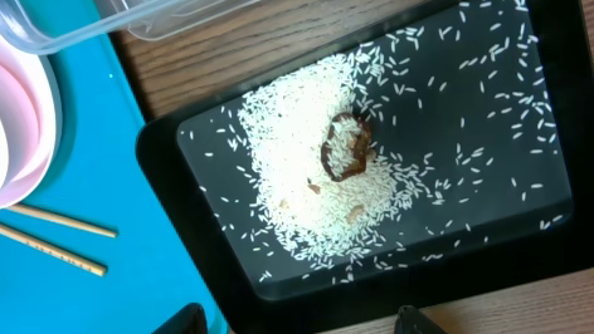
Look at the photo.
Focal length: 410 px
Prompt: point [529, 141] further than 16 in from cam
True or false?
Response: false

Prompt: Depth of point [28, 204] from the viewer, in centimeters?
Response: around 34.9 cm

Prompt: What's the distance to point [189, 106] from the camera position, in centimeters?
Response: around 28.2 cm

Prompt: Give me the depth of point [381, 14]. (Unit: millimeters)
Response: around 259 mm

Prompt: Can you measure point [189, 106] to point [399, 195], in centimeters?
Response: around 16.0 cm

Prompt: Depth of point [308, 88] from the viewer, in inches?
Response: around 10.9 in

